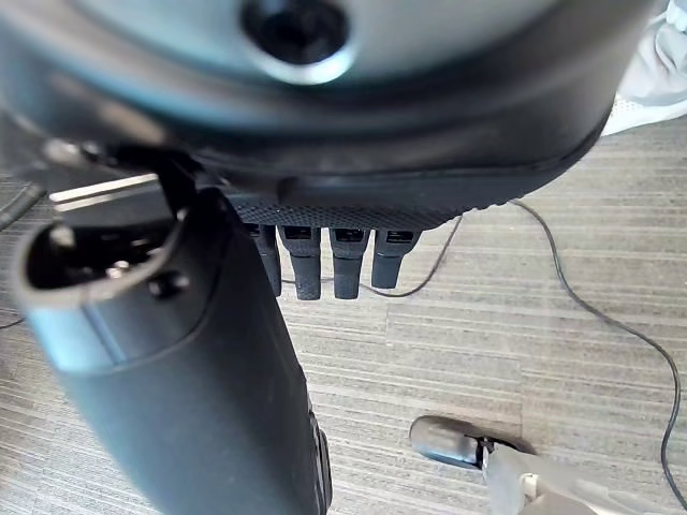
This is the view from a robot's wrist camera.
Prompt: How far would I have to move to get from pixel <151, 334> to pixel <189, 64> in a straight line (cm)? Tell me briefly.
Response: Pixel <189, 64> lies at a distance from pixel <151, 334> of about 3.7 centimetres.

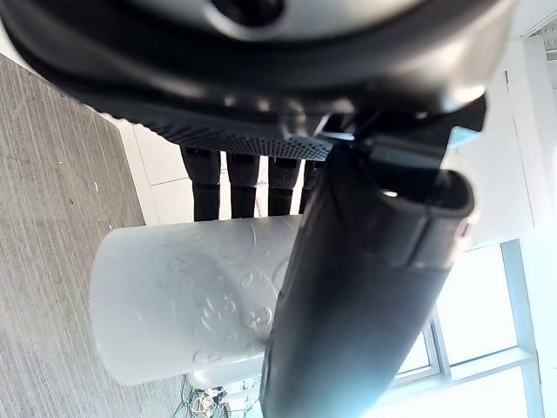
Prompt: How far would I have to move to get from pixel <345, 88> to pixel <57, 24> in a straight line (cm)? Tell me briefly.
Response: Pixel <57, 24> lies at a distance from pixel <345, 88> of about 4.6 centimetres.

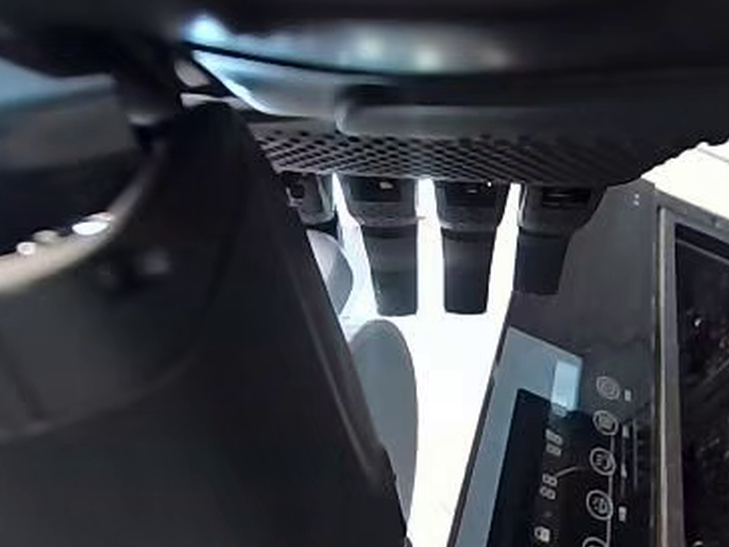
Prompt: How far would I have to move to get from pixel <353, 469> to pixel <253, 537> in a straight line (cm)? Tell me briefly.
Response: Pixel <253, 537> lies at a distance from pixel <353, 469> of about 1.4 centimetres.

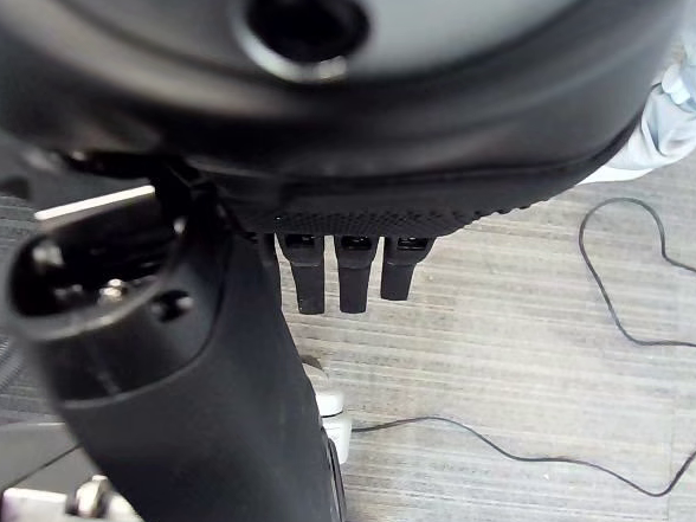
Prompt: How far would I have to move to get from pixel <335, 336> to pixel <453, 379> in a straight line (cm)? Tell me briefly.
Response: Pixel <453, 379> lies at a distance from pixel <335, 336> of about 23.6 centimetres.

